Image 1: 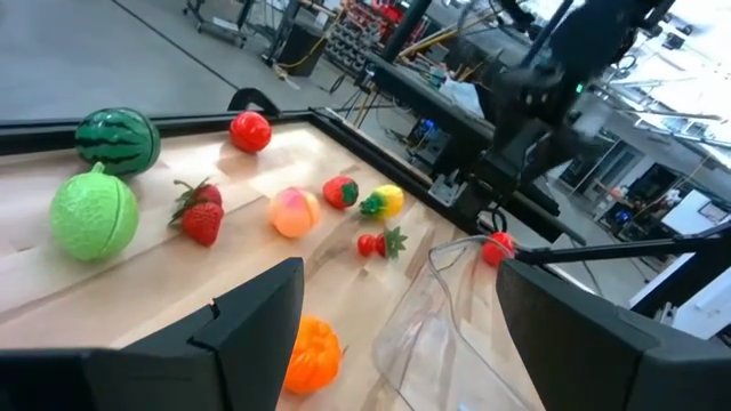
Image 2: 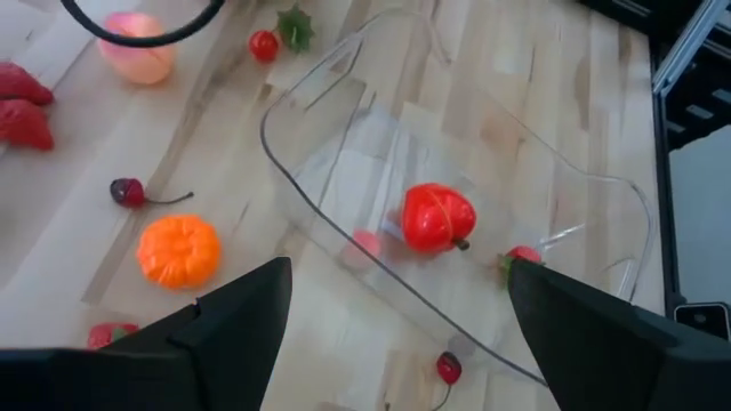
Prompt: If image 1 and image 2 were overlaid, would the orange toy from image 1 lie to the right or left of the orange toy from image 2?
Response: right

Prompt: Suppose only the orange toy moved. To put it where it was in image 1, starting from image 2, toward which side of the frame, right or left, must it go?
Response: right

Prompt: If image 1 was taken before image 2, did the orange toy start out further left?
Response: no

